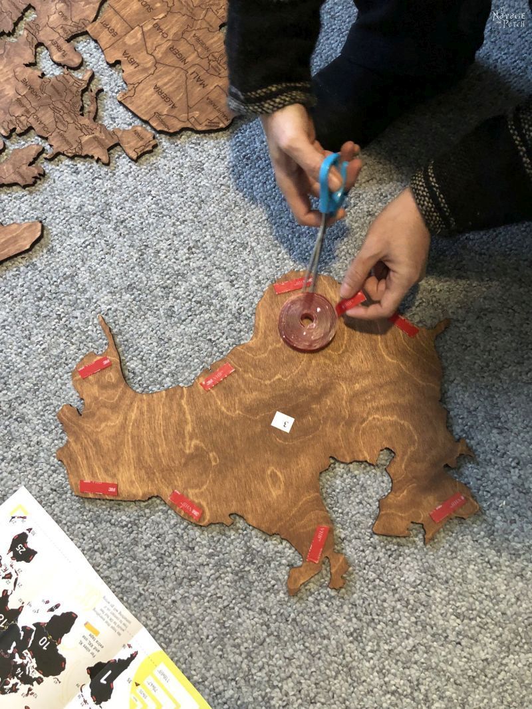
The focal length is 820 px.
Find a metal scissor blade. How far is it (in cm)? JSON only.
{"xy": [315, 258], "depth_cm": 95.4}
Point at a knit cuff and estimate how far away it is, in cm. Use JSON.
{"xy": [269, 98], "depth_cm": 85.0}
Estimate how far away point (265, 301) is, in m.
1.045
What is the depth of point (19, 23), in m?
1.172
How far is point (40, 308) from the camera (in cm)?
106.5
